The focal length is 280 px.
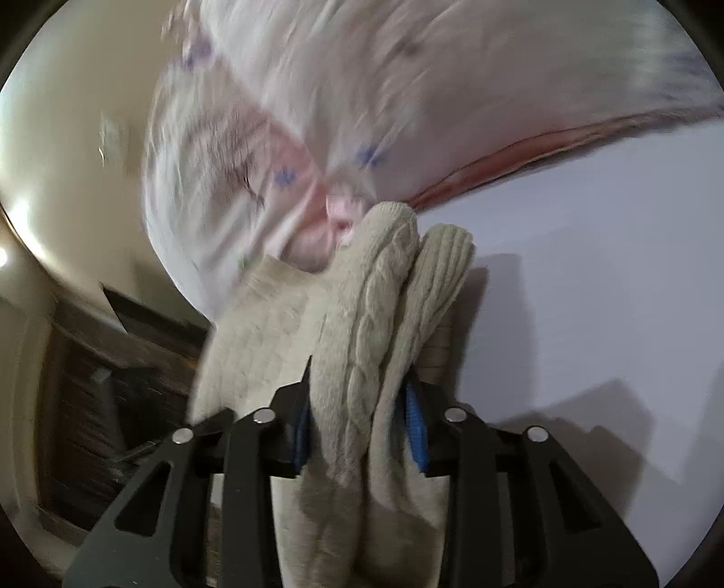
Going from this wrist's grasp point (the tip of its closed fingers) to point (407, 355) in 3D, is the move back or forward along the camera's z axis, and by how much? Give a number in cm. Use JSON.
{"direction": "back", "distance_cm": 2.7}

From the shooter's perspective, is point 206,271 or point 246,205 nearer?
point 246,205

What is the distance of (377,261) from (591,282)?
115mm

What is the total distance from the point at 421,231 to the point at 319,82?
0.461 feet

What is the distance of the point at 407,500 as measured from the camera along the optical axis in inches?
3.32

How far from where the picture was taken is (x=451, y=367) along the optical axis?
15.3cm

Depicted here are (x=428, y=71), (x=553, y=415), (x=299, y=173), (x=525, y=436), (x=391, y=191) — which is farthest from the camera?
(x=299, y=173)

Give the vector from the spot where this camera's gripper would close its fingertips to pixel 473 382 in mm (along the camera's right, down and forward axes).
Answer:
(62, 9, 9)

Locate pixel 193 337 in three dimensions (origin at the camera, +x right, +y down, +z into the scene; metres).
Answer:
(-0.783, 0.184, 1.154)

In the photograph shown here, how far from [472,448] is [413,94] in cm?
18.3

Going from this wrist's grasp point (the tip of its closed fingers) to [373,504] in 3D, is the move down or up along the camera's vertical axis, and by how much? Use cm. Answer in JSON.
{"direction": "down", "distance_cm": 4.0}

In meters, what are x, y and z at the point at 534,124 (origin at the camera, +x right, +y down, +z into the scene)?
(0.119, -0.118, 0.132)

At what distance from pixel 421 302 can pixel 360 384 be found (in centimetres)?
4.0

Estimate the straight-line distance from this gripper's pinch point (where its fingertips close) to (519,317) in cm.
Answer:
8.9

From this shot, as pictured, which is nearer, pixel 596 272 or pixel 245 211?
pixel 596 272

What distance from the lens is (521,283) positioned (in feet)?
0.443

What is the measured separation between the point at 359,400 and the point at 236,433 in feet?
0.140

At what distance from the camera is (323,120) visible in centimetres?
17.5

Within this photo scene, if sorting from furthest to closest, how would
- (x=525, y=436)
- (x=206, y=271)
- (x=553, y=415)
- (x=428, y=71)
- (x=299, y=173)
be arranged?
(x=206, y=271)
(x=299, y=173)
(x=428, y=71)
(x=553, y=415)
(x=525, y=436)

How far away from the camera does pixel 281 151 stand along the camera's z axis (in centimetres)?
26.6

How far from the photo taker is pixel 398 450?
0.303ft

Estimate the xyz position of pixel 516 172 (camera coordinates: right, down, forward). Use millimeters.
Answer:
(120, -95, 169)

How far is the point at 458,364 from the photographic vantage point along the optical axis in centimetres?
15.0

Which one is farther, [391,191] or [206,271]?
[206,271]

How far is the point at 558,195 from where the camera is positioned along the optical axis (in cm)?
14.0

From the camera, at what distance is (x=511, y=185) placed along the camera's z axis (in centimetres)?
16.9

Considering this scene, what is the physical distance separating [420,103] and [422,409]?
170 mm
